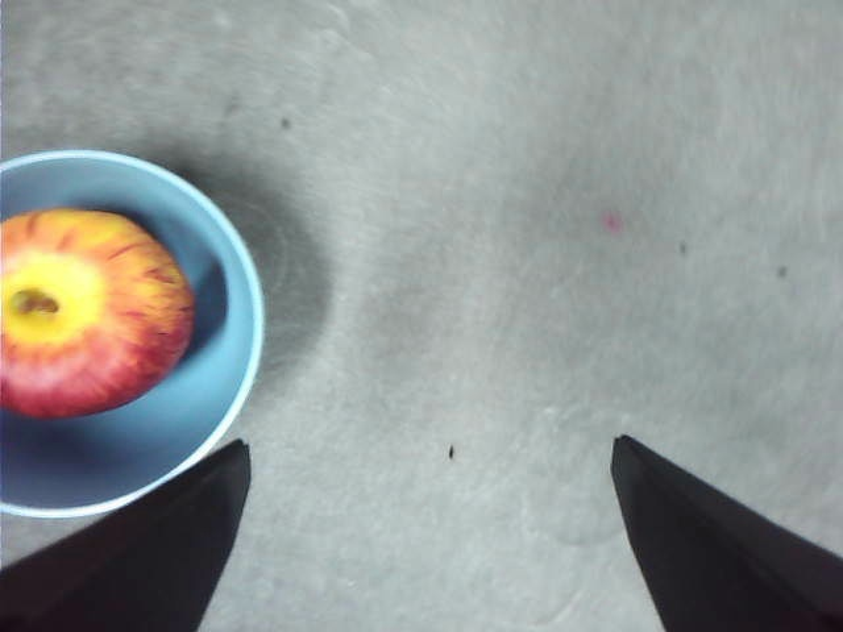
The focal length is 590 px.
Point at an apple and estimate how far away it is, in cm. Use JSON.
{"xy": [98, 299], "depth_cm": 18.9}
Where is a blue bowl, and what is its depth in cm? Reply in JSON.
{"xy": [77, 466], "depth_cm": 21.0}
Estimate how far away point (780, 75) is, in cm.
30.9
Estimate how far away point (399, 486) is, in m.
0.257
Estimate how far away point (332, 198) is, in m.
0.269
